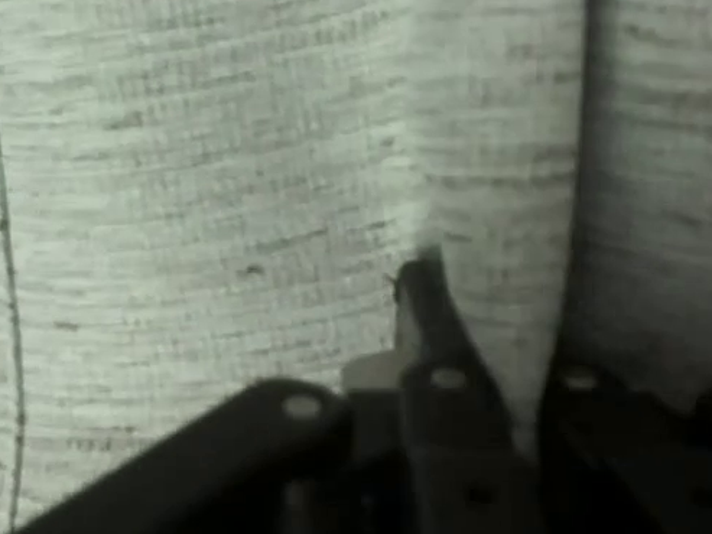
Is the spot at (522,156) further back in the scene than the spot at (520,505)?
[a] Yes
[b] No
a
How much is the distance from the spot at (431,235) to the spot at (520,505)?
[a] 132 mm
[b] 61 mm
b
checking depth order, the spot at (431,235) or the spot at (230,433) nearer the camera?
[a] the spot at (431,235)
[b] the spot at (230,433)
b
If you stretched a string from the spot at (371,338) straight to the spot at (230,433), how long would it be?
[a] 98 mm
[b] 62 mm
b
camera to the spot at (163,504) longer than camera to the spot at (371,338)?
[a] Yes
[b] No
b
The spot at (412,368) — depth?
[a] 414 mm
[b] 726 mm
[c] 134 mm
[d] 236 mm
c
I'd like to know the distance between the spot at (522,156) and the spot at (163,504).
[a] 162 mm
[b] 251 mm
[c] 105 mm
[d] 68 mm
d
